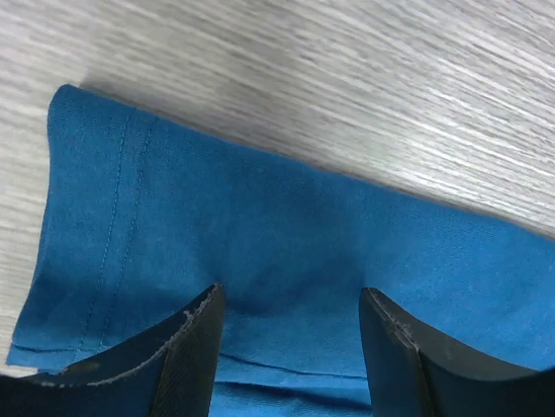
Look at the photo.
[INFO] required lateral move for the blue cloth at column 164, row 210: left
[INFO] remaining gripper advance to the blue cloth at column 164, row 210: 11 mm
